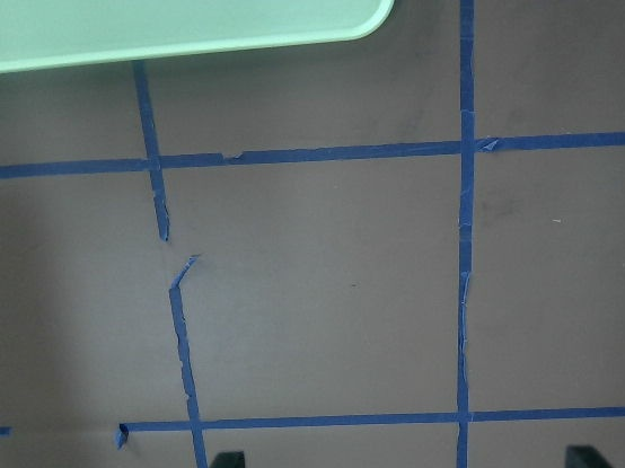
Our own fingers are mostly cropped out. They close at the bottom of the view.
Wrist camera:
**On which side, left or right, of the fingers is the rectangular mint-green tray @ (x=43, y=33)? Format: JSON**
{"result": "left"}

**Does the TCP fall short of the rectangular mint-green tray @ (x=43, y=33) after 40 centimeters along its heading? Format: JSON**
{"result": false}

